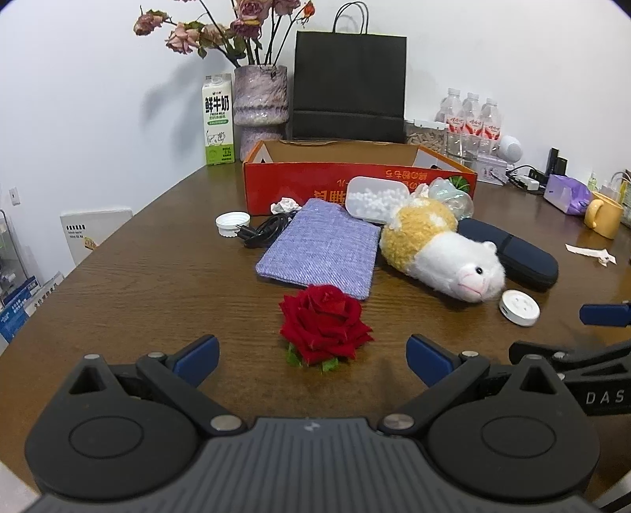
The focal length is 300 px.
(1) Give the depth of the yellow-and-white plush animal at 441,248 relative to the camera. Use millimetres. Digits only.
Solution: 226
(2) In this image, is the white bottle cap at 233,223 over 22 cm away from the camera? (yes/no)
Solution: yes
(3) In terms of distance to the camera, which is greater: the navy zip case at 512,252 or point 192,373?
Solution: navy zip case at 512,252
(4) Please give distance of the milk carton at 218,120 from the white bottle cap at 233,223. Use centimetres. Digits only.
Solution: 44.8
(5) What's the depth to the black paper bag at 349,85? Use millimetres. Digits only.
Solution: 570
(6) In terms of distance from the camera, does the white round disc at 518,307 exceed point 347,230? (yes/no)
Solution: no
